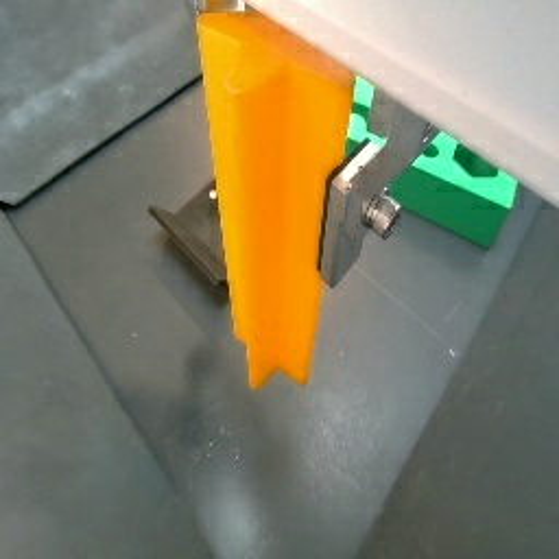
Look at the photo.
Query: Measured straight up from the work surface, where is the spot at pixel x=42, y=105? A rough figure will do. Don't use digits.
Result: Fifty-one millimetres.
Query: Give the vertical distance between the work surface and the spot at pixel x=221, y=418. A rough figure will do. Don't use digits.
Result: Zero millimetres.
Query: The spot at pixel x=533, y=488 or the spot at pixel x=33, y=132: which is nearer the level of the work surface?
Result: The spot at pixel x=33, y=132.
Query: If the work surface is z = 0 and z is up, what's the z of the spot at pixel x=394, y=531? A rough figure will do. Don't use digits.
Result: Twenty-three millimetres.
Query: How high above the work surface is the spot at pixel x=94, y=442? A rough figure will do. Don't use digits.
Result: Thirty-seven millimetres.
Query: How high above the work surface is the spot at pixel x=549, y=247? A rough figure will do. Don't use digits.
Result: Twenty-nine millimetres.
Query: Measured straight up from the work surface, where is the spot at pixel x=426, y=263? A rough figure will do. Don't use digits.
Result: Zero millimetres.
